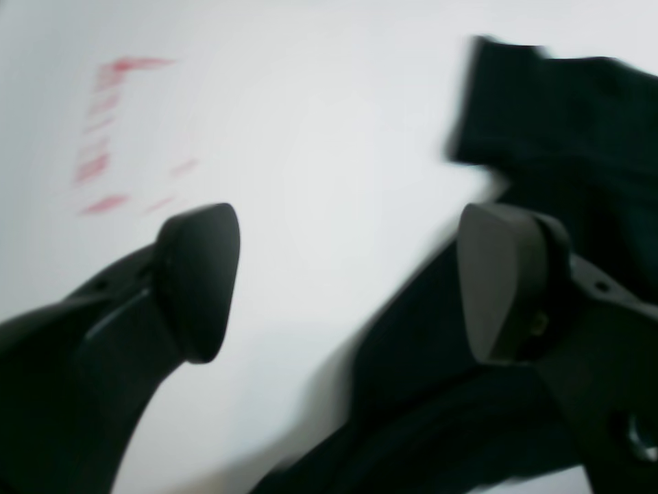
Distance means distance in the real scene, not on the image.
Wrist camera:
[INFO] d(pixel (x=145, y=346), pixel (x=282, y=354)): 21.3 centimetres
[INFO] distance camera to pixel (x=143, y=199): 32.8 centimetres
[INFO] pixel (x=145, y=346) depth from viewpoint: 7.6 centimetres
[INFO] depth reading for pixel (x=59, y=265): 30.7 centimetres
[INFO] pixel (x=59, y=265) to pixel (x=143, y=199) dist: 7.9 centimetres
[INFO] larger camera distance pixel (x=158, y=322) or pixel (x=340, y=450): Pixel (x=340, y=450)
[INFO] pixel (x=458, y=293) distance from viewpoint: 29.0 centimetres
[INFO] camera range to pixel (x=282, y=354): 28.0 centimetres
